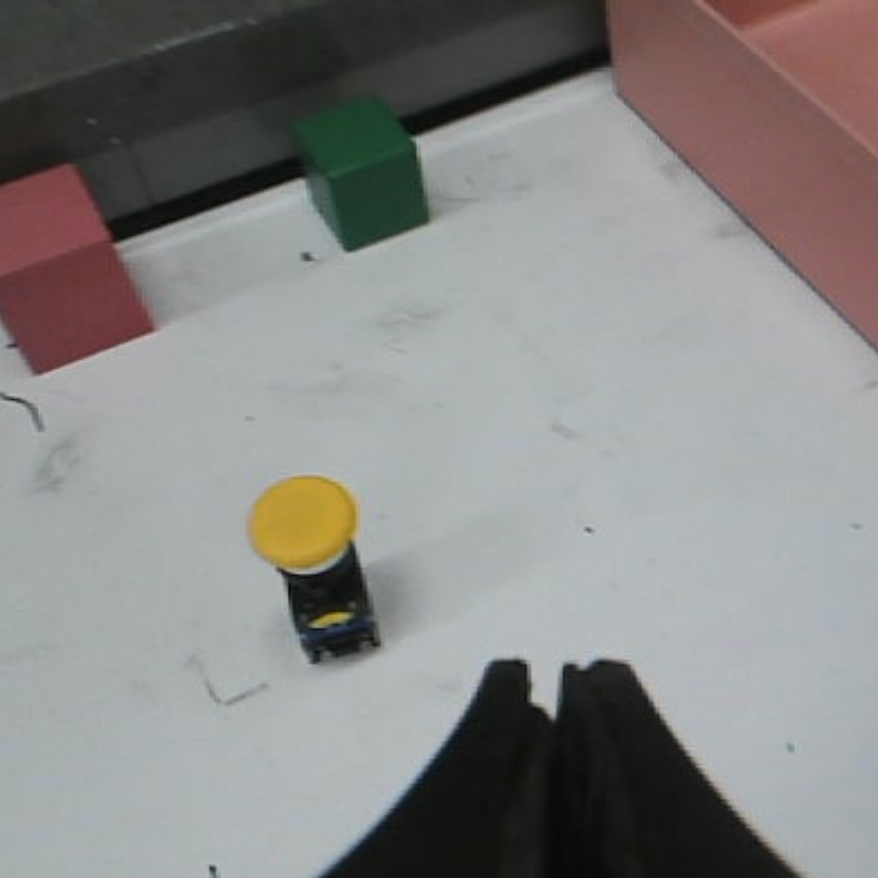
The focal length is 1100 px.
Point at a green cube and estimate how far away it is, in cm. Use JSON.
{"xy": [361, 158], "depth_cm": 53.2}
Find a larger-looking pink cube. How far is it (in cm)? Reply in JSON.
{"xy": [37, 246], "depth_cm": 48.1}
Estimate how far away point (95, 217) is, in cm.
49.2
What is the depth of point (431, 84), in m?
0.601
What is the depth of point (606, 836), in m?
0.091
